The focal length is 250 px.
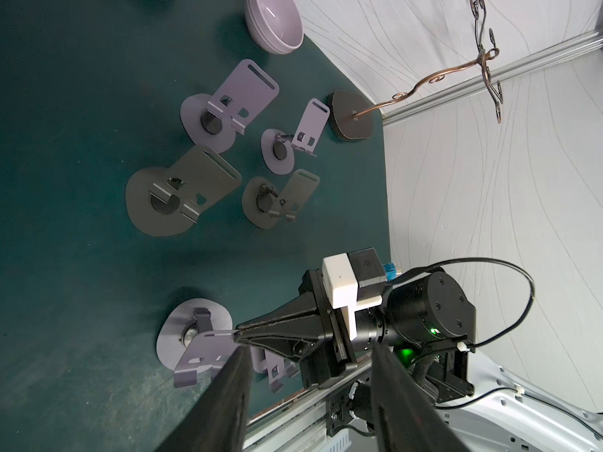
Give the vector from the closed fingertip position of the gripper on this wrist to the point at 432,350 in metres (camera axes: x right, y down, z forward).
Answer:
(0.119, 0.062, 0.140)

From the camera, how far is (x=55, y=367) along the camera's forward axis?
25.1cm

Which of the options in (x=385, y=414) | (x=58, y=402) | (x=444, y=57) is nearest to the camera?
(x=385, y=414)

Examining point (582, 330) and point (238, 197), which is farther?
point (582, 330)

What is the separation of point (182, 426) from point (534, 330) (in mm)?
819

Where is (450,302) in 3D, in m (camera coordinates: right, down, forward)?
(0.141, 0.067, 0.233)

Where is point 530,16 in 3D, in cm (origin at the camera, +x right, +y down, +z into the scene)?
(51.3, -44.0, 52.6)

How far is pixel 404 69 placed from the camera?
694mm

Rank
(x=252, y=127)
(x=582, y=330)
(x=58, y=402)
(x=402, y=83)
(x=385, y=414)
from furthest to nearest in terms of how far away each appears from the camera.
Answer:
(x=402, y=83), (x=582, y=330), (x=252, y=127), (x=58, y=402), (x=385, y=414)

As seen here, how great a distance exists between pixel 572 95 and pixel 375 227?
22.37 inches

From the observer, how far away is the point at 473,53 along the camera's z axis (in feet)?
2.054

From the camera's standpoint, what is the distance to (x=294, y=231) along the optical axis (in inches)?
19.41

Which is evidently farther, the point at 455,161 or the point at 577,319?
the point at 455,161

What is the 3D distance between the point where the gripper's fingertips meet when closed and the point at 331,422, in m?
0.517

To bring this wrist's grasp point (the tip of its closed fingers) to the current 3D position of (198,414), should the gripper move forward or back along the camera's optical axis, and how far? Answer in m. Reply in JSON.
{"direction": "back", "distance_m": 0.028}

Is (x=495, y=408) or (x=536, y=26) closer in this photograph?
(x=495, y=408)

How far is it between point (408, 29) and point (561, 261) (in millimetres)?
632

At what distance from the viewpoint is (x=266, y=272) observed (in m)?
0.437

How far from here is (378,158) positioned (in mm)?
809

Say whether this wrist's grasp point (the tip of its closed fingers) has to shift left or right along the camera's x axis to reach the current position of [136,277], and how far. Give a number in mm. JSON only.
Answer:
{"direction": "left", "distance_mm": 193}

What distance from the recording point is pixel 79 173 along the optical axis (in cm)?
27.4

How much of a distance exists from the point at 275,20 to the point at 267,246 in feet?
1.304

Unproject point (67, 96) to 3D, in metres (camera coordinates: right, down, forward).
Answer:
(-0.242, -0.127, 0.272)

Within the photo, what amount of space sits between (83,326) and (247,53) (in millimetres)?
443

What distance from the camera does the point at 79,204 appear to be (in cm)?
27.2

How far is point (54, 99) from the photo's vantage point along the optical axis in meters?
0.264

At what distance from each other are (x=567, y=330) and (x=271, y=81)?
0.794 meters
